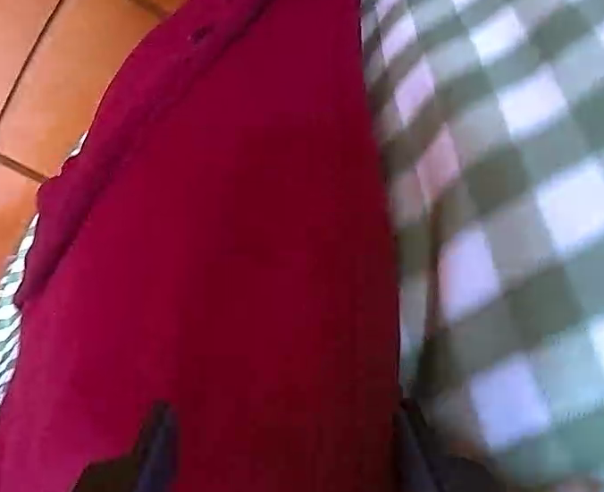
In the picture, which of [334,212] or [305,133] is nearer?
[334,212]

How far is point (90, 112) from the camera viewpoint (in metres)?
0.757

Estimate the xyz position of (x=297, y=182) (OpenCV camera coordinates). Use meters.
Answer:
(-0.001, -0.020, 0.173)

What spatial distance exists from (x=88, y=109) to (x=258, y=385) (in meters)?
0.725

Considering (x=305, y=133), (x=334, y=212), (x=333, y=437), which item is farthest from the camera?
(x=305, y=133)

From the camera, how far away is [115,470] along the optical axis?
0.295 ft

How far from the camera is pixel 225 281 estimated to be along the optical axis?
6.67 inches

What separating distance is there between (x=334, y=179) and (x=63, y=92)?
0.698m

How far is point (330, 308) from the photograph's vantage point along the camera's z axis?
0.140 m

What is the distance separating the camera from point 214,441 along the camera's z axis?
0.137m

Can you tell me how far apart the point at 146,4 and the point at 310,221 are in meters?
0.586

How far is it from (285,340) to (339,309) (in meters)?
0.016

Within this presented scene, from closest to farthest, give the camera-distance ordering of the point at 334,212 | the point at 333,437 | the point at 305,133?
the point at 333,437 < the point at 334,212 < the point at 305,133

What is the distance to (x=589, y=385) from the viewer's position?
0.281 ft

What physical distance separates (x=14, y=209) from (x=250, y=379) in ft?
3.052

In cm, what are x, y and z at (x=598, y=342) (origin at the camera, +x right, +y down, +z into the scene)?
(5.3, 1.6, 8.6)

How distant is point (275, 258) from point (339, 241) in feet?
0.069

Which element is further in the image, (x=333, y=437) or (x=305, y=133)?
(x=305, y=133)

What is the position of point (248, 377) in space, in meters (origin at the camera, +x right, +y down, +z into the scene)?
(-0.014, 0.035, 0.142)

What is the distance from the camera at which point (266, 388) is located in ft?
0.448

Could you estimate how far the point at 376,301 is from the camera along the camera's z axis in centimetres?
13.7

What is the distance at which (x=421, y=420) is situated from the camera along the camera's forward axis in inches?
4.35
